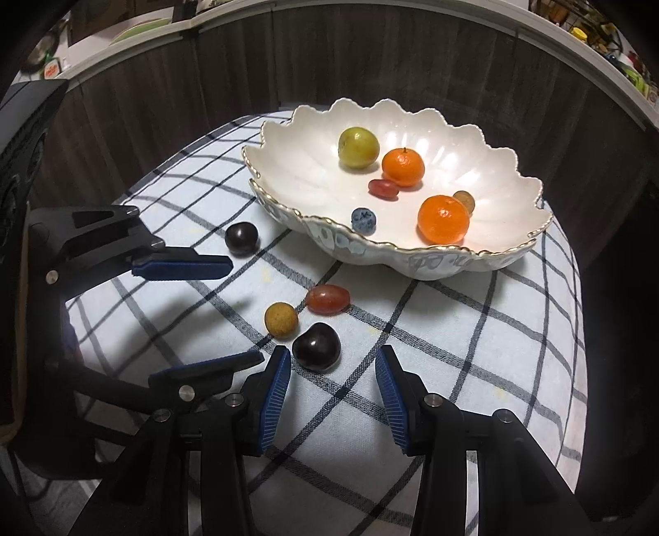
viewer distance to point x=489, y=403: 131 mm.
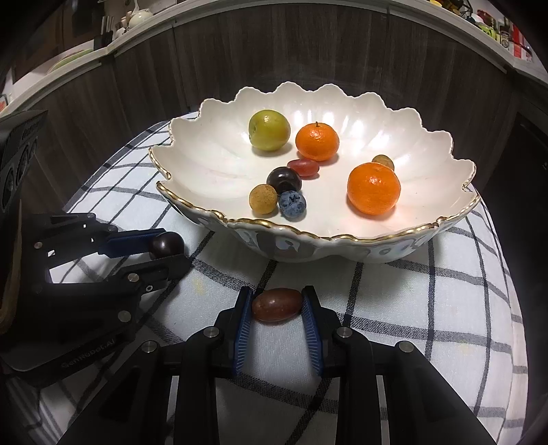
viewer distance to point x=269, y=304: 112 mm.
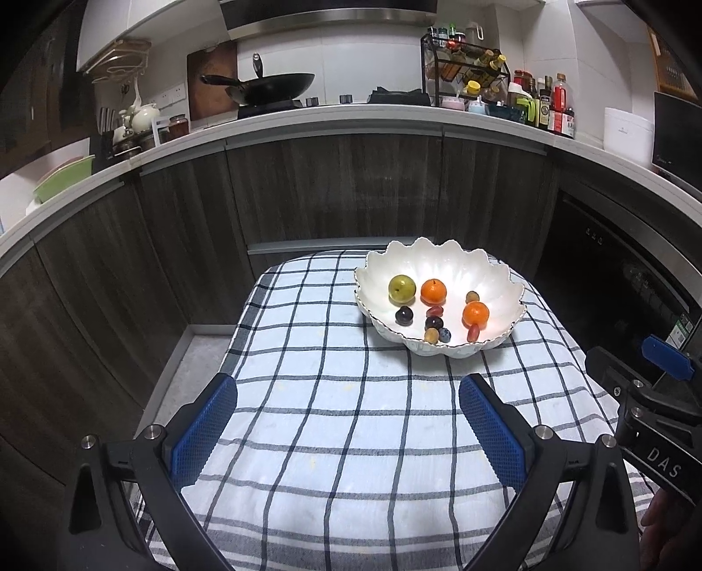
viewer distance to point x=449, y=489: 219 mm.
